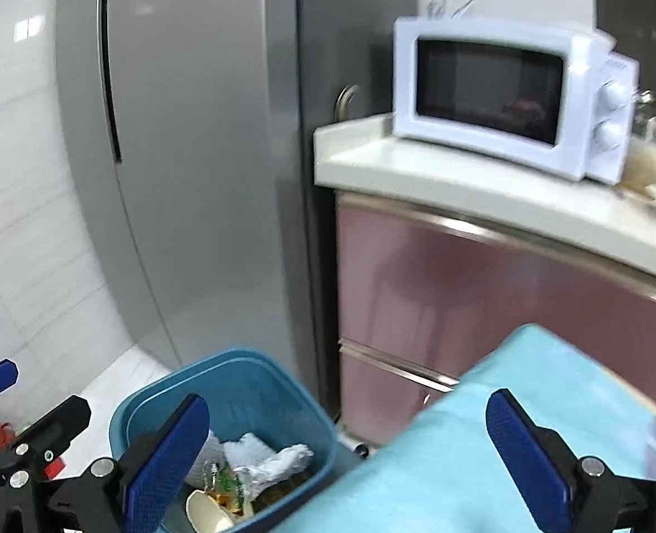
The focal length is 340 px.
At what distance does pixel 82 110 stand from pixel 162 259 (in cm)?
49.9

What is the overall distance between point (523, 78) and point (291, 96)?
0.369 meters

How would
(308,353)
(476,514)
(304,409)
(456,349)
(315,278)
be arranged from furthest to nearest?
(308,353) > (315,278) > (456,349) > (304,409) > (476,514)

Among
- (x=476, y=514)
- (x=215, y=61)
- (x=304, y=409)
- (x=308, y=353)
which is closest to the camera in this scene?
(x=476, y=514)

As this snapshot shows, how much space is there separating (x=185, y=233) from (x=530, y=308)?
629mm

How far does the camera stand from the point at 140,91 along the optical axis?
52.4 centimetres

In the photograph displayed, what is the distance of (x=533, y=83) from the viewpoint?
0.417 meters

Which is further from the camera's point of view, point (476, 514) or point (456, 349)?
point (456, 349)

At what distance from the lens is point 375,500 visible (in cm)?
17.1

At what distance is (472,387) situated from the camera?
9.43 inches

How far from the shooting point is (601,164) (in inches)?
17.37

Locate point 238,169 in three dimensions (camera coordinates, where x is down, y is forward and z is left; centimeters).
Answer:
(-14.9, 49.6, 13.7)

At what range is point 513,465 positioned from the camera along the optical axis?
0.078 m

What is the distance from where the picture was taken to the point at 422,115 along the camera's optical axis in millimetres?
588

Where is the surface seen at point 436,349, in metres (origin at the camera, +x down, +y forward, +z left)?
(0.145, 0.567, -0.190)

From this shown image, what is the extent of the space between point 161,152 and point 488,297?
622 millimetres

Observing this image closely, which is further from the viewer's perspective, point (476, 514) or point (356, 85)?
point (356, 85)

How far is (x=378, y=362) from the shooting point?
0.657m

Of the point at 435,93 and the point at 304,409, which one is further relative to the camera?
the point at 435,93

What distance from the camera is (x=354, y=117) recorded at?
584 mm

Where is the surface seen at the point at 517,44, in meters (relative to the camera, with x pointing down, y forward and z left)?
(-0.369, 0.401, -0.292)

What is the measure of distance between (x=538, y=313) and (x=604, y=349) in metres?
0.130

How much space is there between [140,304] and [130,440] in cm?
83.2
